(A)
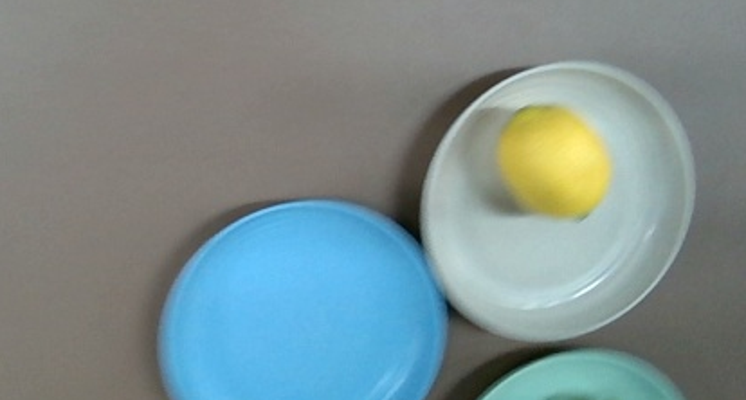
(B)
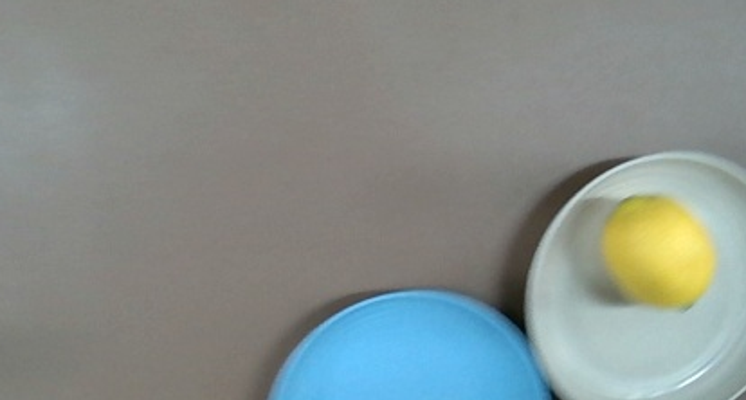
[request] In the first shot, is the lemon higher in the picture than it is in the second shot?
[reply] yes
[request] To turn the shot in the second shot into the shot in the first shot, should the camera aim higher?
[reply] no
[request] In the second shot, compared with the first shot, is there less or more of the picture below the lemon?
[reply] less
